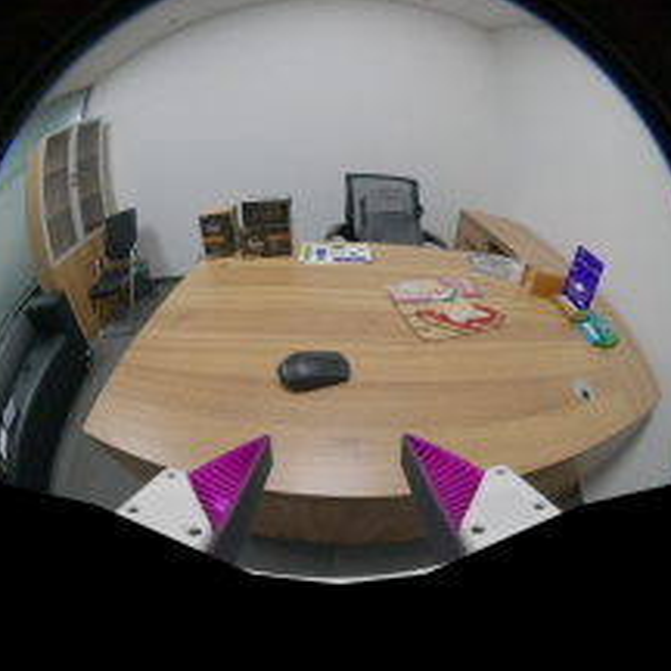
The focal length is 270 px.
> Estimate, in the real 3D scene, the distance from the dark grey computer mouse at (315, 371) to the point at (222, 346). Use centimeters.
19.1 cm.
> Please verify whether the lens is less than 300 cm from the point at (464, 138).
Yep.
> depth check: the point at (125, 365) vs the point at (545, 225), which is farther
The point at (545, 225).
